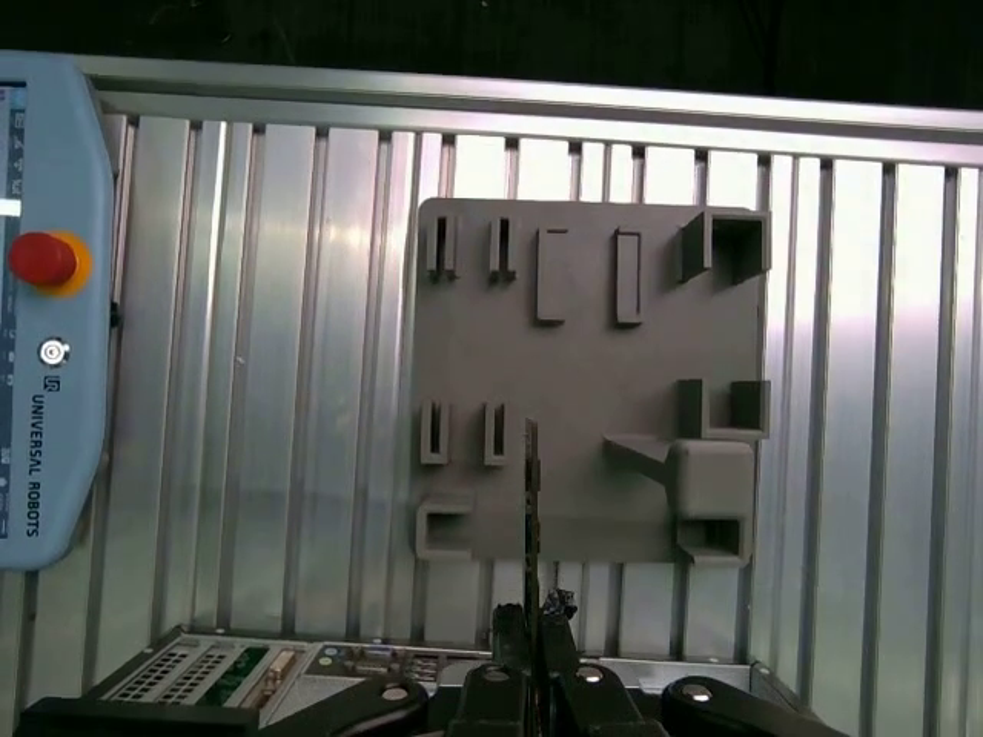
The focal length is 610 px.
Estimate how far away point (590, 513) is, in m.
0.365
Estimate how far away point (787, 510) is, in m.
0.370
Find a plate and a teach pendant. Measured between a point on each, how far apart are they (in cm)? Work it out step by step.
Plate: pixel (584, 370), depth ≈ 36.5 cm
Teach pendant: pixel (46, 307), depth ≈ 33.6 cm
Difference in the image plane ≈ 30.6 cm
Depth difference = 36.5 − 33.6 = 2.9 cm
Total distance = √(difference in the image plane² + depth difference²) = √(30.6² + 2.9²) = 30.7 cm
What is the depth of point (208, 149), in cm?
37.3
